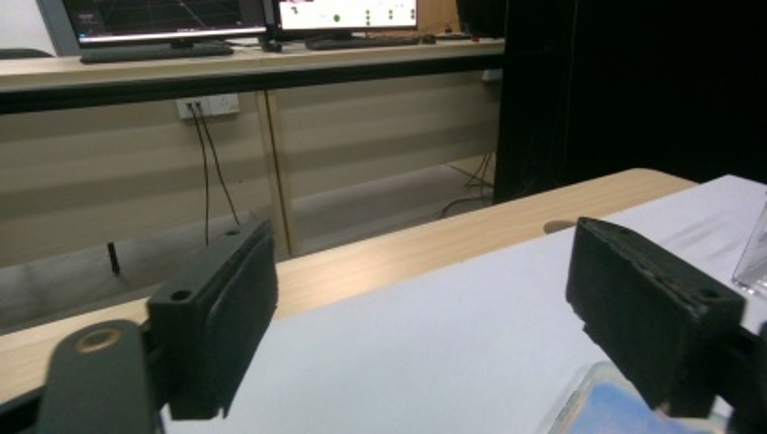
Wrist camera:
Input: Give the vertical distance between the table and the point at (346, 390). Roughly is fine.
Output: roughly 0.00m
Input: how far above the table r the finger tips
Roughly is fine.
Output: roughly 0.13m
